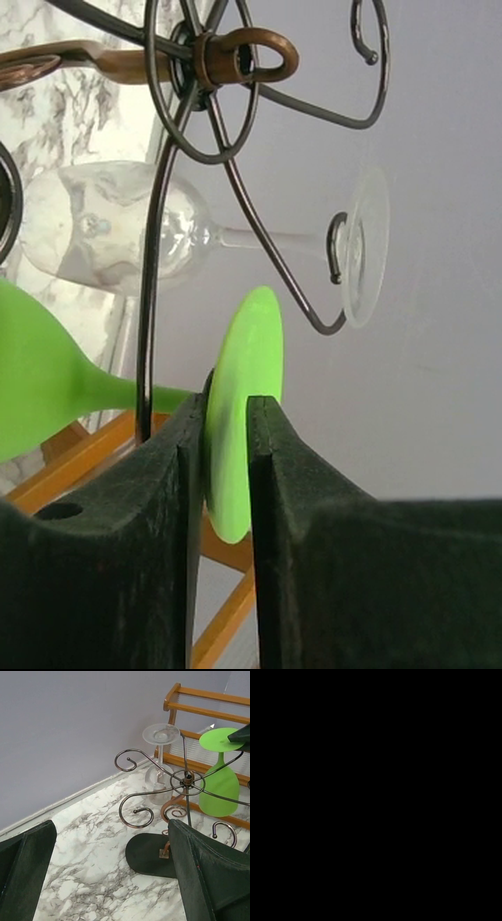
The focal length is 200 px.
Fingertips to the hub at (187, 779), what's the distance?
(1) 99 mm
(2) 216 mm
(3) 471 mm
(2) 216 mm
